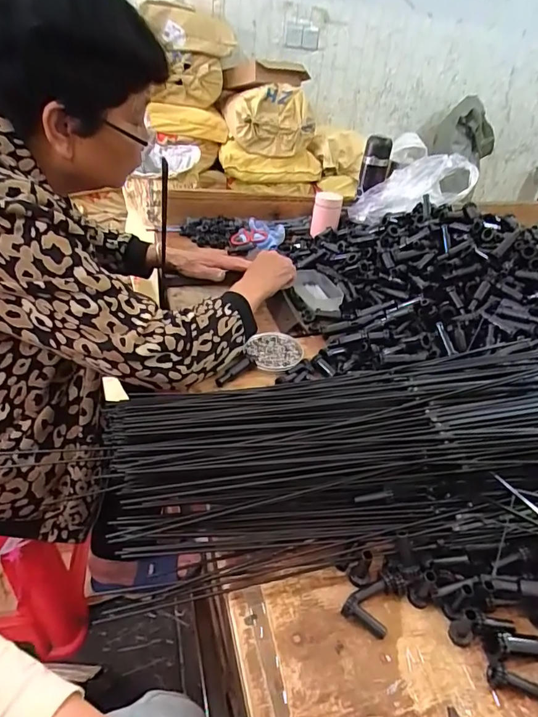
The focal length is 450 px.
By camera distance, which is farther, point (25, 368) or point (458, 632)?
point (25, 368)

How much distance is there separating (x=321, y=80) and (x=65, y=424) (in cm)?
256.9

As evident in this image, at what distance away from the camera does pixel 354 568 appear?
0.416m

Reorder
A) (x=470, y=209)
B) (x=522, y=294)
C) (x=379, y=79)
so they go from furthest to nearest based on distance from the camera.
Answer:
(x=379, y=79) > (x=470, y=209) > (x=522, y=294)

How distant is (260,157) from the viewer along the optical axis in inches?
80.10

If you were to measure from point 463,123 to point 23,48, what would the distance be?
2326mm

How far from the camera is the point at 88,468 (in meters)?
0.692

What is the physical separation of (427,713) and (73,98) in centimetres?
67.9

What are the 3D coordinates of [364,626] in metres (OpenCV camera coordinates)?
(0.080, 0.222, 0.380)

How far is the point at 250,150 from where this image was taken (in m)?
1.991

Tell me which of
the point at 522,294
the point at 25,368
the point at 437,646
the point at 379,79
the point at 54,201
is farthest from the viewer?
the point at 379,79

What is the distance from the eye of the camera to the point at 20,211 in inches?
18.82

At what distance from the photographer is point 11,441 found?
0.647m

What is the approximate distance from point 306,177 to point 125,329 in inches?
69.17

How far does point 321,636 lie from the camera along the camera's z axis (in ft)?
1.219

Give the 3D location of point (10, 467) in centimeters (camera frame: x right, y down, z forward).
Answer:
(-36.8, 15.5, 65.3)

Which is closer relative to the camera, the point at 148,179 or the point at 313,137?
the point at 148,179

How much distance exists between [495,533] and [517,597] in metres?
0.053

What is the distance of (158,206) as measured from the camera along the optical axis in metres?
1.791

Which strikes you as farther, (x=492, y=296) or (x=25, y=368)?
(x=492, y=296)

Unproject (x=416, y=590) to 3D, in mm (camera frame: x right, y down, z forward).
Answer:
(128, 202, 396)

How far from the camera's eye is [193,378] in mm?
588

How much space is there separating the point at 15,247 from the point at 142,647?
0.934 metres
